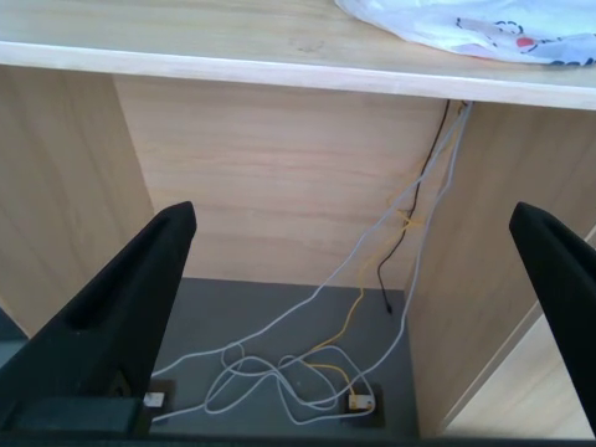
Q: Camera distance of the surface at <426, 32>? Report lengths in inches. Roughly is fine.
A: 13in
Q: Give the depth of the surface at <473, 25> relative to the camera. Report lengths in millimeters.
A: 321mm
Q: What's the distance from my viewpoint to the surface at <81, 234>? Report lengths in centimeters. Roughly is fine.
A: 79cm
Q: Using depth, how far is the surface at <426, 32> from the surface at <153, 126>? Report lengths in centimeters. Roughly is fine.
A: 72cm
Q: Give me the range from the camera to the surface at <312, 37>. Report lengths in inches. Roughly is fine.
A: 14in
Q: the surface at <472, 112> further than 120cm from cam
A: no
